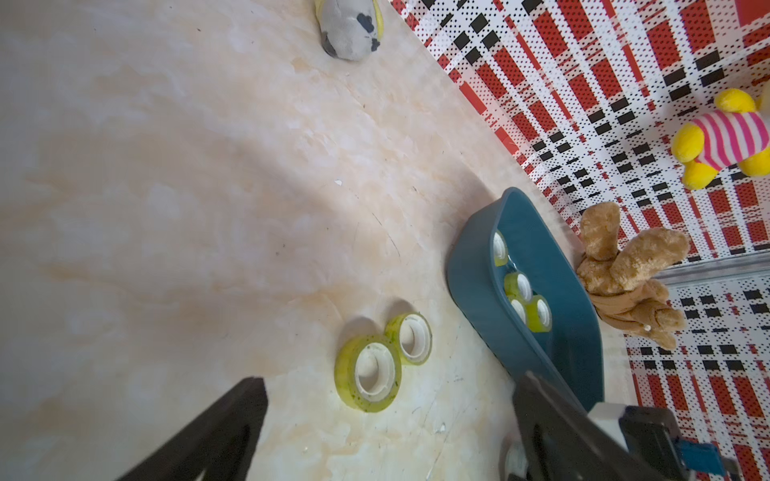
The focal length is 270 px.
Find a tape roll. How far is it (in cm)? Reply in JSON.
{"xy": [367, 366], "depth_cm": 20.7}
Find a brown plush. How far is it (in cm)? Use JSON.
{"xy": [629, 298], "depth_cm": 50.6}
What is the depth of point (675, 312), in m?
0.473
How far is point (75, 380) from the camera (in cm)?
11.7
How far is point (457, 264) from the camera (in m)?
0.280
